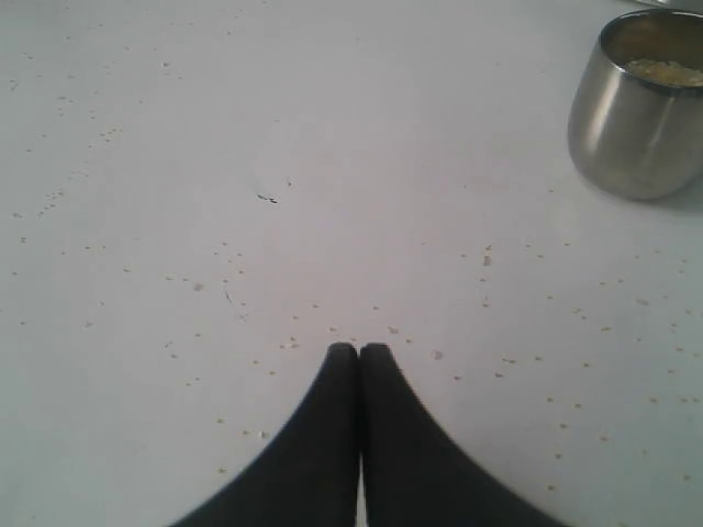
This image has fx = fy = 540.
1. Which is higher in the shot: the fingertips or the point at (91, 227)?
The point at (91, 227)
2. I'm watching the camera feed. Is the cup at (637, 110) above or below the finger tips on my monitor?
Above
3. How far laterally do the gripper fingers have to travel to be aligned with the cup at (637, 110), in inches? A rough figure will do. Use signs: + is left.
-5
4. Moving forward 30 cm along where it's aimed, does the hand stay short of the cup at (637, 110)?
No
